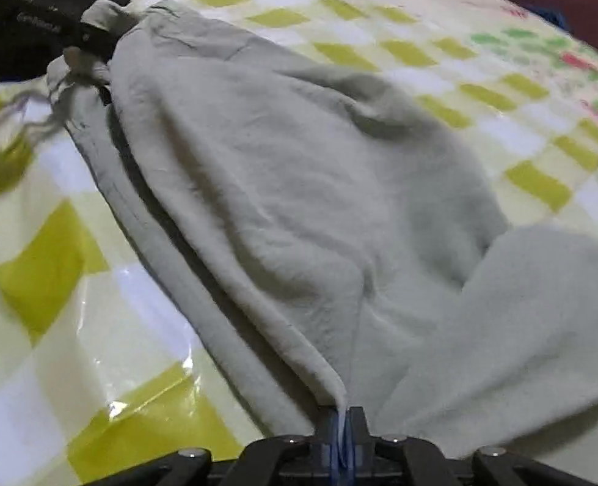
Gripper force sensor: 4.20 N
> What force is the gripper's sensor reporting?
The gripper's force sensor reads 4.20 N.
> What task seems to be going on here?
The robot seems to be handling a piece of cloth, perhaps to fold it or spread it out.
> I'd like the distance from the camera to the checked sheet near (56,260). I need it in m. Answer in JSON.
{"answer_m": 0.192}
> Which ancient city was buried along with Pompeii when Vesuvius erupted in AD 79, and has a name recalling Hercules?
Herculaneum
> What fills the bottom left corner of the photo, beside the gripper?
A shiny yellow and white checked cover
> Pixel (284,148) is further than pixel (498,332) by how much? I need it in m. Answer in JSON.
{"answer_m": 0.041}
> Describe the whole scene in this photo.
A piece of plain greyish-green cloth lies crumpled on a shiny yellow and white checked cover. Black gripper fingers at the bottom edge pinch one part of the cloth, and a black device is at its far end in the top left. Green and red patterning shows on the surface at the top right.
